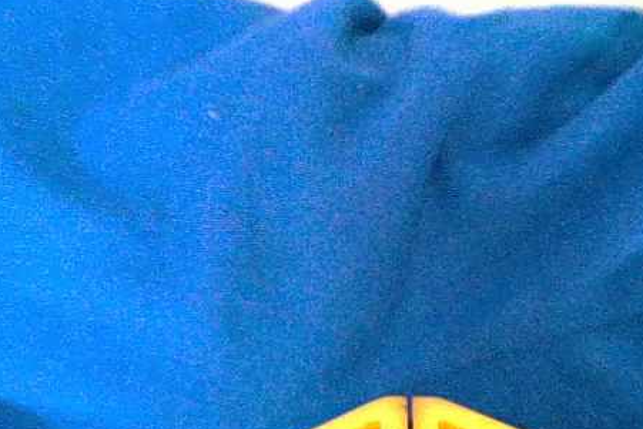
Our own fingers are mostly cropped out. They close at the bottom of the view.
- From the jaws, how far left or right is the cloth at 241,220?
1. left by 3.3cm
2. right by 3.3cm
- 1.
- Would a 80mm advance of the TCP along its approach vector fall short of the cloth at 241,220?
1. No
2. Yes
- 1.
